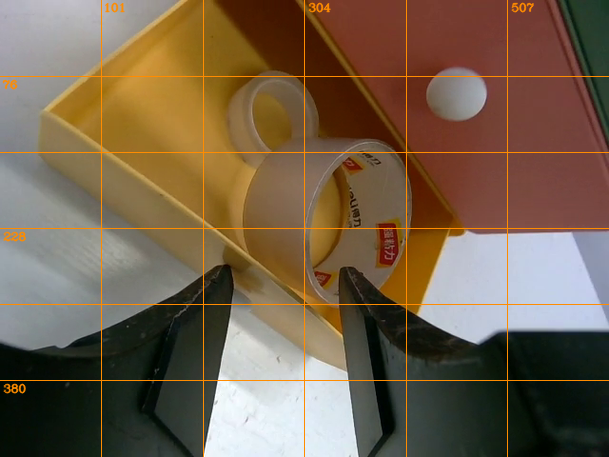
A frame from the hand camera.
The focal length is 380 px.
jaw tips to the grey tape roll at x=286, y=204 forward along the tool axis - 3 cm
